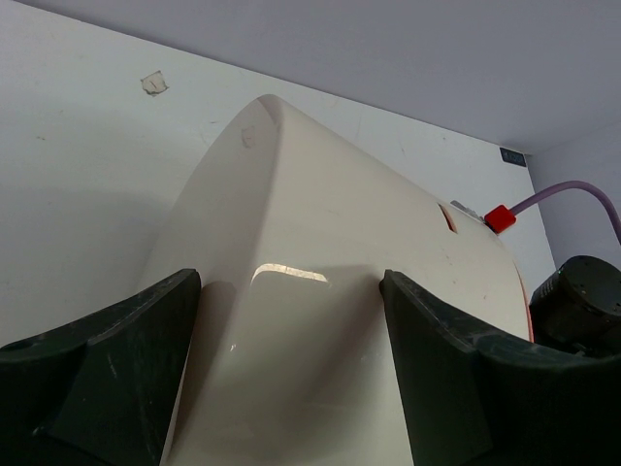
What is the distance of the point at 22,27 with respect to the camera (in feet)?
1.088

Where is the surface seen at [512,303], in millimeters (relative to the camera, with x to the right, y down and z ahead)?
(115, 37, 208)

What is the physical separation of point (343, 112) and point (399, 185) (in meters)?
0.384

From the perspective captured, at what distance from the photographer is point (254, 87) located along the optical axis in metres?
0.465

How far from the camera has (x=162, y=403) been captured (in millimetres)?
113

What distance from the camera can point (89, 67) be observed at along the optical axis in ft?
1.168

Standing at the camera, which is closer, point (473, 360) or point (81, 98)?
point (473, 360)

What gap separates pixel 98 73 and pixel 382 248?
345 mm

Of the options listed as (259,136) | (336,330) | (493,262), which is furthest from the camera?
(493,262)

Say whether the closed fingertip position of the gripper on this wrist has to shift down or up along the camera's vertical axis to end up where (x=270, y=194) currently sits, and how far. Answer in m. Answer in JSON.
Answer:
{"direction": "up", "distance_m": 0.032}

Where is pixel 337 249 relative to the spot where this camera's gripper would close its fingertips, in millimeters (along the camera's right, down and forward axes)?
(18, -12, -8)

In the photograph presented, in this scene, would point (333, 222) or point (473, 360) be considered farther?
point (333, 222)

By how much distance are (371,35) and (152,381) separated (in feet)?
1.482

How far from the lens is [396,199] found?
18.3cm

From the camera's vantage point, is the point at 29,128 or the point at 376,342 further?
the point at 29,128

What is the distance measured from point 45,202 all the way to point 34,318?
93 millimetres

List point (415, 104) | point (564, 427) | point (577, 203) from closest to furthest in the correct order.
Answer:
point (564, 427)
point (415, 104)
point (577, 203)

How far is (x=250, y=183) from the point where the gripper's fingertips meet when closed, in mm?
41

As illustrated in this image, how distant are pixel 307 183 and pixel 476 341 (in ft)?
0.288

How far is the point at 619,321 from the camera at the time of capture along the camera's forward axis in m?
0.284

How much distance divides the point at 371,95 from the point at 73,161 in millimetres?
410

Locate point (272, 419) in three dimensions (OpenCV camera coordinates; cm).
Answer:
(-1.0, 5.9, 12.3)

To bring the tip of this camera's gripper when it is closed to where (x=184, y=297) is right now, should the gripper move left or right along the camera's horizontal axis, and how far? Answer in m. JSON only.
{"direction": "left", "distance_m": 0.035}

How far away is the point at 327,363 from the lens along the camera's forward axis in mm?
132

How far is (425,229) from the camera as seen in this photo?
18.5 centimetres

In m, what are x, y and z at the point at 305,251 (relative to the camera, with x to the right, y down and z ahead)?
(0.001, 0.005, 0.133)

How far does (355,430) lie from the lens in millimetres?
137
